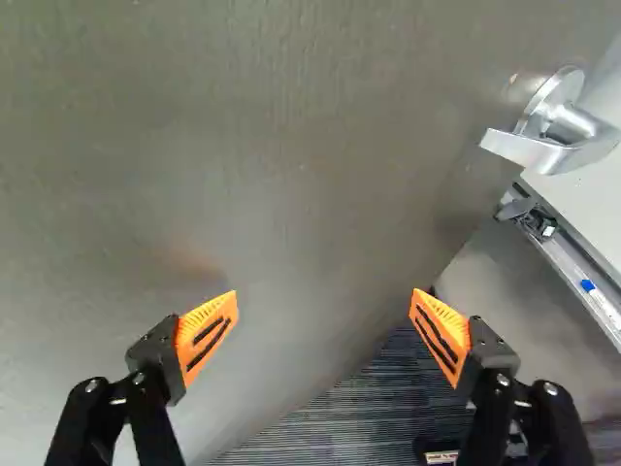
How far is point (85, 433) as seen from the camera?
8.1 centimetres

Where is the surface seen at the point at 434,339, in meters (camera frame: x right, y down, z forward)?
(0.072, 0.061, 0.144)

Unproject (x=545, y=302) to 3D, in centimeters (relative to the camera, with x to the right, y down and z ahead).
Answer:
(70.4, 18.6, 70.3)

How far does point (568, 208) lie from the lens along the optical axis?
574 mm

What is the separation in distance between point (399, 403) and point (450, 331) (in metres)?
0.980

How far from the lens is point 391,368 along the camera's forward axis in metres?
0.972

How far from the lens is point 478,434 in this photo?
0.082 m

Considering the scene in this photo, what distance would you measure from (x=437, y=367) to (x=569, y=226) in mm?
721

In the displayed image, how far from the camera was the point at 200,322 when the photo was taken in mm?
140

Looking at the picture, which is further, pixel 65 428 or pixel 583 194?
pixel 583 194

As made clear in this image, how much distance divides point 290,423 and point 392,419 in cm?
37.6

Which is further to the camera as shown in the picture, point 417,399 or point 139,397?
point 417,399

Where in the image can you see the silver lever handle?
(547, 141)

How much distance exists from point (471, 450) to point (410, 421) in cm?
101.9

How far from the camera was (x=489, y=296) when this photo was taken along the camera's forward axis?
3.018 ft

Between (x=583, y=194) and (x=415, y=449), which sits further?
(x=415, y=449)

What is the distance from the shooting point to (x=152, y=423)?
0.086 metres

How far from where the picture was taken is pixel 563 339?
648mm
